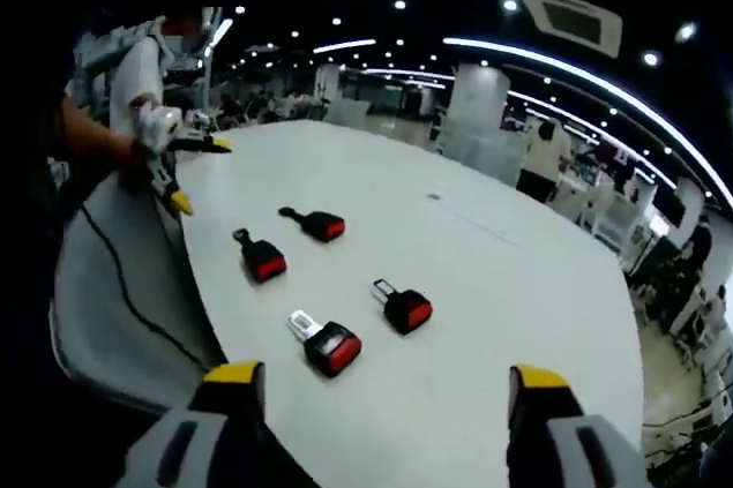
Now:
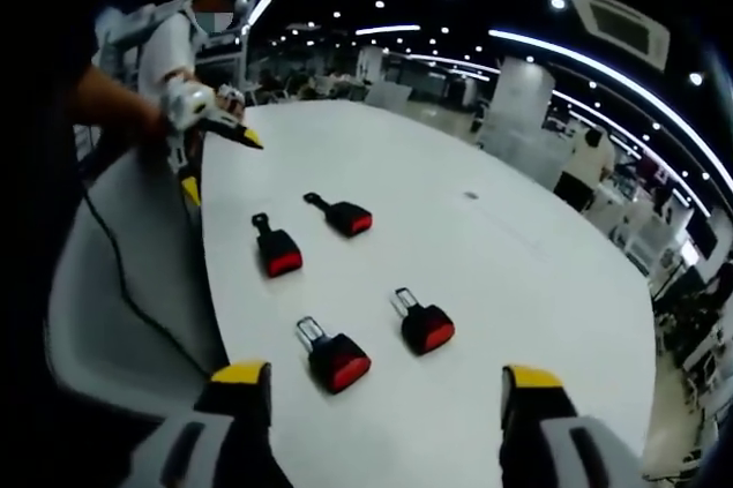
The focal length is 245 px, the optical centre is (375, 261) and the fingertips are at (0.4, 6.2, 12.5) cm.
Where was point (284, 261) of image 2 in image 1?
[269, 266]
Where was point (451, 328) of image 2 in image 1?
[429, 307]
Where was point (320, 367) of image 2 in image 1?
[314, 353]
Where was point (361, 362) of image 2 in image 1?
[354, 345]
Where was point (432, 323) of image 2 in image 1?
[411, 305]
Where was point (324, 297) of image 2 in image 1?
[310, 293]
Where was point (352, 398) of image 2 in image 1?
[348, 379]
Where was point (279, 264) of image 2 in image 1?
[266, 270]
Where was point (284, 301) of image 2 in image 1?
[273, 302]
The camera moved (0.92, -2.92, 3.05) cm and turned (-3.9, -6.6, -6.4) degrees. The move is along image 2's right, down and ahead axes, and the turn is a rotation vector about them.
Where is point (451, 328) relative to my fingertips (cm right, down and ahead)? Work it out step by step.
In image 1: (429, 307)
Lens distortion: too large to triangulate
Depth by eye ~ 25.2 cm
Right of the camera ~ 8.3 cm
Down from the camera ~ 7.3 cm
From the fingertips = (right, down, depth) - fingertips = (8.3, 7.3, 25.2) - (0.4, 6.2, 12.5) = (7.9, 1.1, 12.7) cm
Between the fingers? no
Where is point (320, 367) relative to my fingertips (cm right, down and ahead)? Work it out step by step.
In image 1: (314, 353)
Lens distortion: too large to triangulate
Depth by eye ~ 20.4 cm
Right of the camera ~ -5.1 cm
Down from the camera ~ 9.7 cm
From the fingertips = (right, down, depth) - fingertips = (-5.1, 9.7, 20.4) - (0.4, 6.2, 12.5) = (-5.5, 3.5, 7.9) cm
Between the fingers? no
